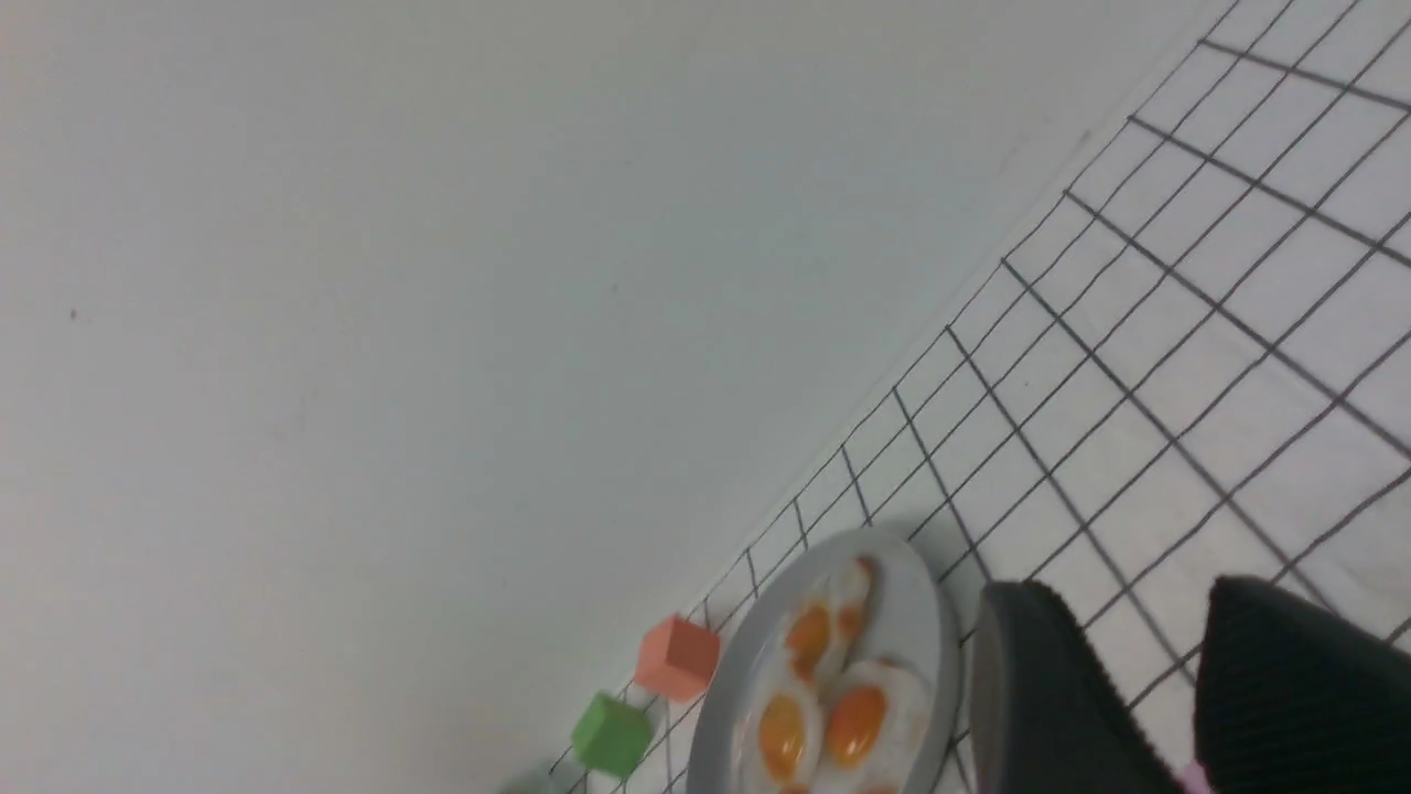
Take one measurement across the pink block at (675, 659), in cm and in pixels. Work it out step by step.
Real size ≈ 4.5 cm
Edge pixels: (660, 693), (693, 624)
Size in the image = sqrt((693 - 660)^2 + (693 - 624)^2) = 76 px
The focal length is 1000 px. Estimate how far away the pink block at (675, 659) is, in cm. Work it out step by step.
Depth = focal length * real size / size in the image = 1000 * 4.5 / 76 = 59.2 cm
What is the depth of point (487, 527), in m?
0.637
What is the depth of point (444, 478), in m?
0.616
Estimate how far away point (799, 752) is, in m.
0.453
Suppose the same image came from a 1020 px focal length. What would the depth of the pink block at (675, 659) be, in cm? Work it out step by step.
Depth = focal length * real size / size in the image = 1020 * 4.5 / 76 = 60.4 cm
